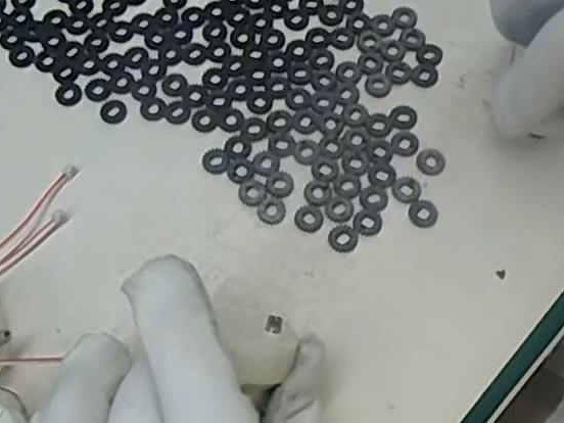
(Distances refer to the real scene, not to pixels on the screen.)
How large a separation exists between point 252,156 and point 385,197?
54 mm

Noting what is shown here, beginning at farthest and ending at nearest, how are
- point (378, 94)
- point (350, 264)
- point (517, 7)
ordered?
point (378, 94)
point (350, 264)
point (517, 7)

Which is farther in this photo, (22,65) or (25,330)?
(22,65)

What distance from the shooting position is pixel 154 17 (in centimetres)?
27.9

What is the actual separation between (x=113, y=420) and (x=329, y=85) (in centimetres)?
15.3

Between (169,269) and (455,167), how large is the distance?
12.0 cm

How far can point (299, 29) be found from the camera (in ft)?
0.905

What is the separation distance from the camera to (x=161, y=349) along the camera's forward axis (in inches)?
7.04

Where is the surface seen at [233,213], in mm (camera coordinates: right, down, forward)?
(-18, 1, 246)

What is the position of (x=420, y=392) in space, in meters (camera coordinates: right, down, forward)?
(0.047, 0.062, 0.222)

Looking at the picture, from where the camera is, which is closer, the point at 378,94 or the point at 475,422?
the point at 475,422

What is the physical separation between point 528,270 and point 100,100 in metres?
0.178

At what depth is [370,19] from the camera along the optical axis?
0.903 ft

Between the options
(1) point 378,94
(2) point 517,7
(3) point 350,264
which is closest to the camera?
(2) point 517,7

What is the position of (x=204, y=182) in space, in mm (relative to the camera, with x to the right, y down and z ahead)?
(-30, -11, 250)

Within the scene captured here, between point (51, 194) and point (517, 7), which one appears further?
point (51, 194)

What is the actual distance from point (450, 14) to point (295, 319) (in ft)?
0.479

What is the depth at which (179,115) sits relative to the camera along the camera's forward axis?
0.261 meters

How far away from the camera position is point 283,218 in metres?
0.245

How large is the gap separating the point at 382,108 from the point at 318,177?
0.040 meters

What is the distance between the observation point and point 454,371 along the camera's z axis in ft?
0.734

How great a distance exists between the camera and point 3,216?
24.2cm

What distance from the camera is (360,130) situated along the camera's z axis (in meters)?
0.258
